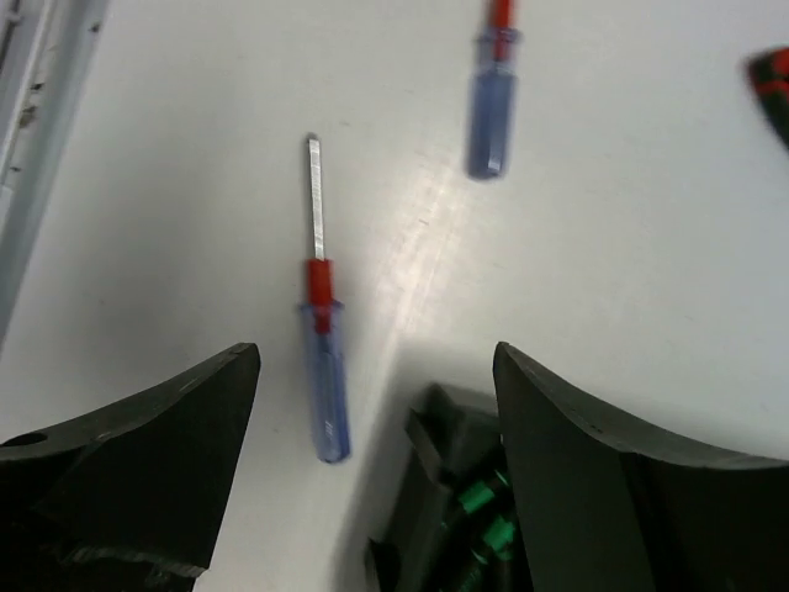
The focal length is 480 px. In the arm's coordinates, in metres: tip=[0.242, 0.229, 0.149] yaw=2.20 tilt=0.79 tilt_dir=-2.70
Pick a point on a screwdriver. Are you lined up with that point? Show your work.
Screwdriver: pixel (322, 311)
Where the gripper would land, going straight down: (340, 306)
Offset right in the picture ≈ -0.010 m
Offset up in the picture ≈ -0.002 m
Picture right, in the arm's axes = (cos(yaw), sin(yaw)) = (cos(2.20), sin(2.20)) = (-0.589, 0.808)
Picture up, in the arm's axes = (-sin(yaw), cos(yaw)) = (-0.808, -0.589)
Move = offset right × picture right + offset up × picture up = -0.010 × (-0.589, 0.808) + (-0.002) × (-0.808, -0.589) = (0.008, -0.007) m
New position = tip + move = (0.242, 0.229) + (0.008, -0.007) = (0.250, 0.222) m
Distance to move = √(0.008² + (-0.007)²) = 0.011 m
Lined up (within 0.02 m)? 0.011 < 0.02, so yes
